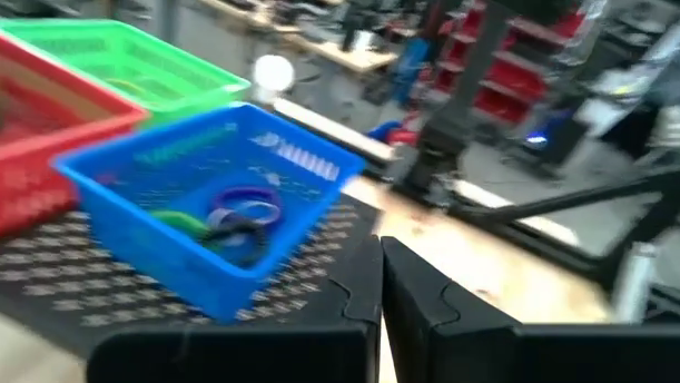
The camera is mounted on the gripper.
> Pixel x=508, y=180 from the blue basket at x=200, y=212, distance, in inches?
135.0 in
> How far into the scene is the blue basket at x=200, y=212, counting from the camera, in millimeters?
248 mm
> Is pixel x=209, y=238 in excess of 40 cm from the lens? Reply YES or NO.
NO
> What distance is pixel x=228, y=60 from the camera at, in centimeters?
312.7 cm
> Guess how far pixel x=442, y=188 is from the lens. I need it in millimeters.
657 mm
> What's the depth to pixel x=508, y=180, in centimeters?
325.9 cm
